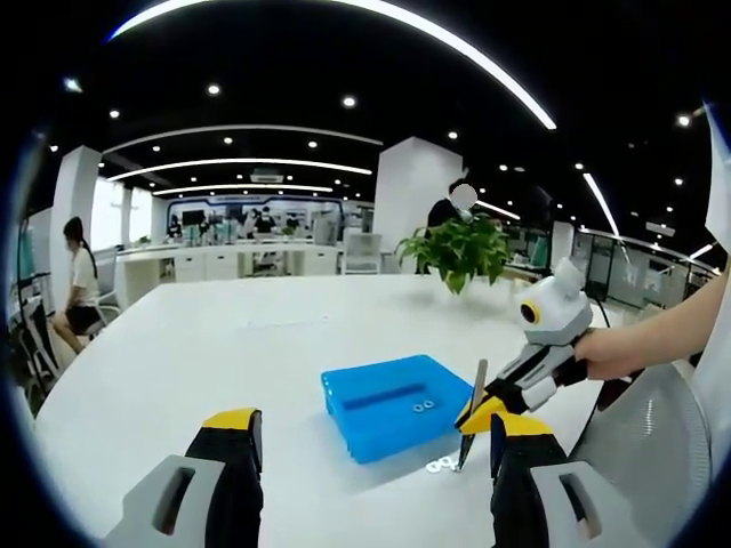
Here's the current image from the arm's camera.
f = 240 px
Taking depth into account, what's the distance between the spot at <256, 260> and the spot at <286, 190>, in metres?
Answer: Close to 1.79 meters.
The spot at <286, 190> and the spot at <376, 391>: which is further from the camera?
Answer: The spot at <286, 190>, I'd say.
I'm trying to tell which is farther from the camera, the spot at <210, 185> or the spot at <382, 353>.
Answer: My answer is the spot at <210, 185>.
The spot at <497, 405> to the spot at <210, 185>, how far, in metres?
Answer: Looks like 6.12 meters.
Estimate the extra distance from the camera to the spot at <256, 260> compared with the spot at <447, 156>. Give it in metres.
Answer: I'd say 0.96 meters.
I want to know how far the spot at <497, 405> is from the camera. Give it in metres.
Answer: That's 0.18 meters.
